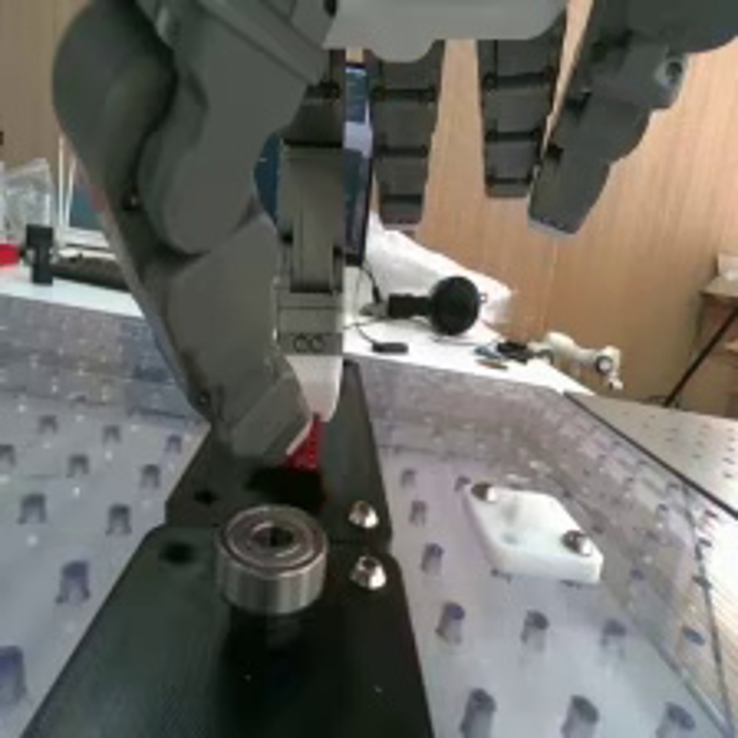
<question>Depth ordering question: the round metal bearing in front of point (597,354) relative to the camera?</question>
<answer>yes</answer>
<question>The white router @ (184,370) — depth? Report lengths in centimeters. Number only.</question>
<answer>not visible</answer>
